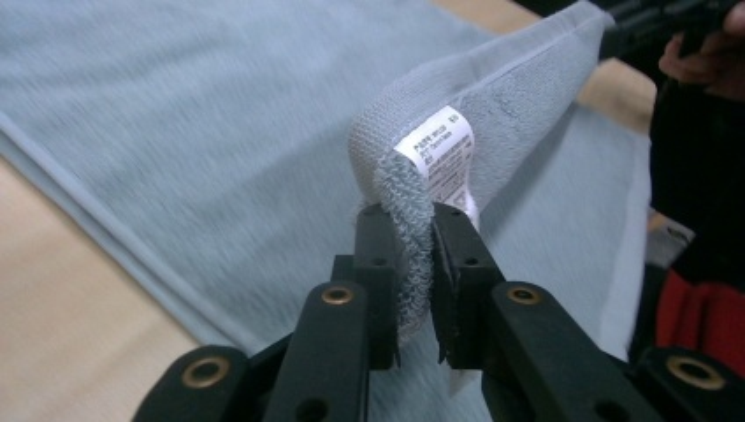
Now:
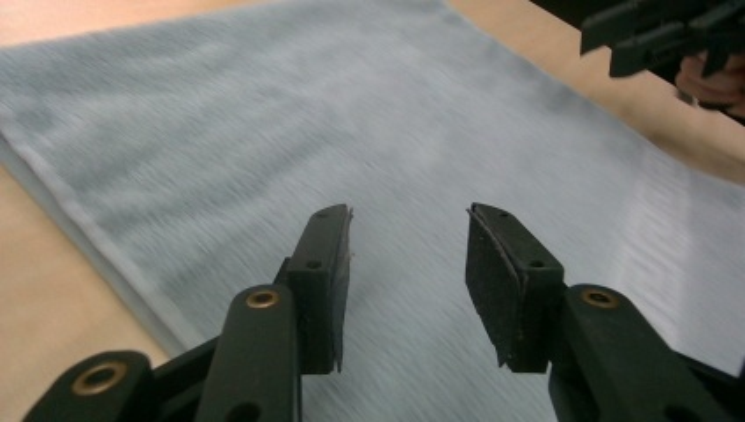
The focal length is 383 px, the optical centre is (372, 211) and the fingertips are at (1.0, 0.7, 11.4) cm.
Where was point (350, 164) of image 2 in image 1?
[238, 63]
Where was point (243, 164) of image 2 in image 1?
[130, 56]
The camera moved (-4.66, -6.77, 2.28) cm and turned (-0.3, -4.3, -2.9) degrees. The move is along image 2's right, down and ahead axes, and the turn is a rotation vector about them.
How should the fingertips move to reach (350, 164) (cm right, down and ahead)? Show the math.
Same point in image 1: (238, 63)
Lens distortion: small
Corrected for the turn = (238, 63) rotated by (0.3, 4.3, 2.9) degrees = (277, 58)
Parallax in y = 58 - 164 = -106 px
Pixels from centre = 58 - 211 = -153 px
Depth = (focal length × move down - pixels from centre × move ahead) / parallax = (383 × (-6.77) - (-153) × 2.28) / (-106) = (-2592.91 - (-348.84)) / (-106) = -2244.07 / (-106) = 21.2 cm
Right of the camera = (x - centre x) × depth / focal length = (350 - 372) × 21.2 / 383 = -1.2 cm
Down from the camera = (y - centre y) × depth / focal length = (164 - 211) × 21.2 / 383 = -2.6 cm
From the fingertips = (right, down, depth) - fingertips = (-1.2, -2.6, 21.2) - (1.0, 0.7, 11.4) = (-2.2, -3.3, 9.8) cm
Is that point where the fingertips would close? no
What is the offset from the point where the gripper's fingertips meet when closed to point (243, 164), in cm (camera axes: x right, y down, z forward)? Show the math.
Same point in image 1: (130, 56)
Lens distortion: small
Corrected for the turn = (130, 56) rotated by (0.3, 4.3, 2.9) degrees = (176, 49)
Parallax in y = 49 - 164 = -115 px
Pixels from centre = 49 - 211 = -162 px
Depth = (focal length × move down - pixels from centre × move ahead) / parallax = (383 × (-6.77) - (-162) × 2.28) / (-115) = (-2592.91 - (-369.36)) / (-115) = -2223.55 / (-115) = 19.3 cm
Right of the camera = (x - centre x) × depth / focal length = (243 - 372) × 19.3 / 383 = -6.5 cm
Down from the camera = (y - centre y) × depth / focal length = (164 - 211) × 19.3 / 383 = -2.4 cm
From the fingertips = (right, down, depth) - fingertips = (-6.5, -2.4, 19.3) - (1.0, 0.7, 11.4) = (-7.5, -3.1, 7.9) cm
Is that point where the fingertips would close? no
